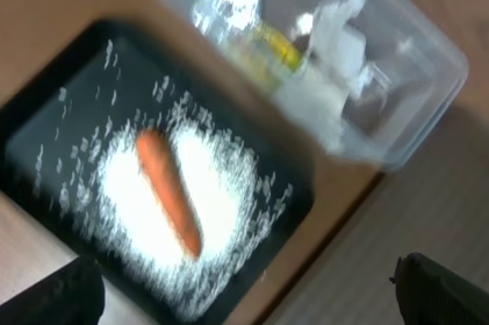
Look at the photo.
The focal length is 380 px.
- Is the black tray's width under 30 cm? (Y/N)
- Y
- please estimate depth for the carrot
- It's roughly 35.2 cm from the lens.
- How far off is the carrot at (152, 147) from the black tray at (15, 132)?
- Just about 13.2 cm.
